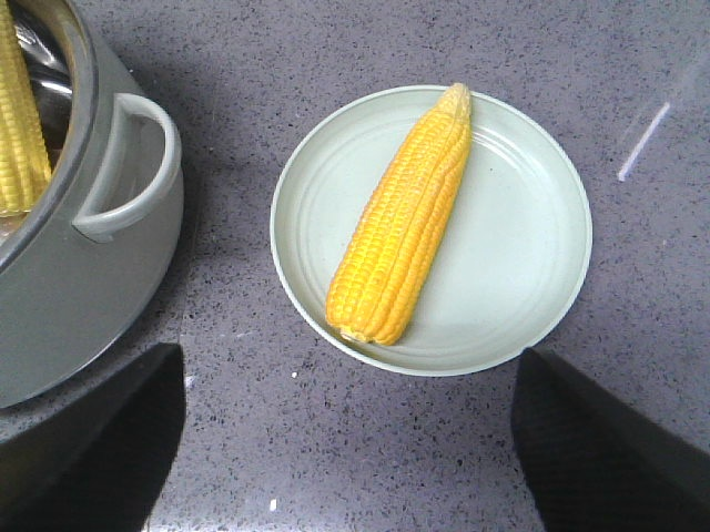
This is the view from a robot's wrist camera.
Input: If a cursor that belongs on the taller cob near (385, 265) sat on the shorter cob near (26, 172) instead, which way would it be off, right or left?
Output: left
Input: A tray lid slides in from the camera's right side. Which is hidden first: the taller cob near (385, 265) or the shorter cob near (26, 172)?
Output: the taller cob
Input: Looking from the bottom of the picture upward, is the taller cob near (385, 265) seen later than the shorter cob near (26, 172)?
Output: no
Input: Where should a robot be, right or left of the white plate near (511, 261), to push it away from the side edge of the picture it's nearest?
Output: right
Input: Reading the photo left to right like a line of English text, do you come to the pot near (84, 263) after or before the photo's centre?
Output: before
